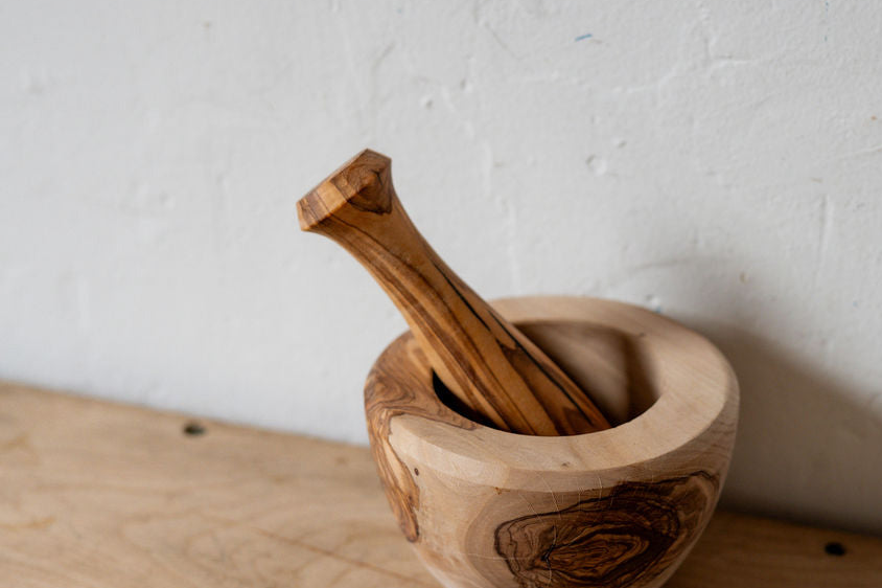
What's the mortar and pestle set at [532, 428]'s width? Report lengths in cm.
Roughly 10.6 cm
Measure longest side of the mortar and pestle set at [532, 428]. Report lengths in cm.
Roughly 16.6 cm
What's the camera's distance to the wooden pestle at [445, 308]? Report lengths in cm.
Roughly 49.9 cm
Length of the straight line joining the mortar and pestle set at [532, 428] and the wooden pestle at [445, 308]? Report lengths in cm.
Roughly 5.0 cm
